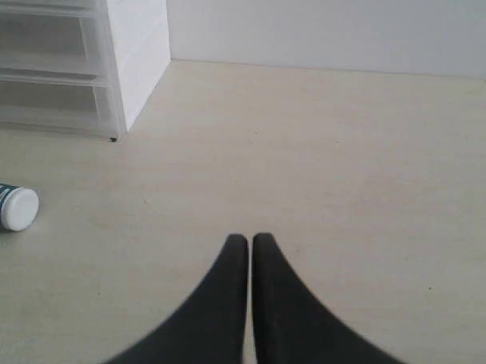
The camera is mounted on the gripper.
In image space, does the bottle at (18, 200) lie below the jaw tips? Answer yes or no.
no

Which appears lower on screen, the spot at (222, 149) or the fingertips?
the fingertips

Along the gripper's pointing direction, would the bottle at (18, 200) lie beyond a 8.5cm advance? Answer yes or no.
yes

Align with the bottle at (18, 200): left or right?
left

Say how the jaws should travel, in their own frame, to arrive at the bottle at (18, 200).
left by 18.4cm, then down by 7.1cm, then forward by 18.3cm

